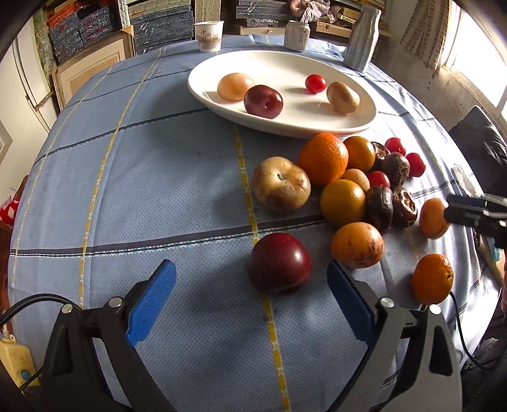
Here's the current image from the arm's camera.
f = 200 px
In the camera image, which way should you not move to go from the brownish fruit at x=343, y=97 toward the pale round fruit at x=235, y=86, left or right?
Right

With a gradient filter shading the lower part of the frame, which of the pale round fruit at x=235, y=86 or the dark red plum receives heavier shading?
The dark red plum

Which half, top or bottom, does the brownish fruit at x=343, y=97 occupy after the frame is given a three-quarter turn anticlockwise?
Bottom

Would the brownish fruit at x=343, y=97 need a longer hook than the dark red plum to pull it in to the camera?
Yes

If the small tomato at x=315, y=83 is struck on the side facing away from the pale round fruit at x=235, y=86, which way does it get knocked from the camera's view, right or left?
Left

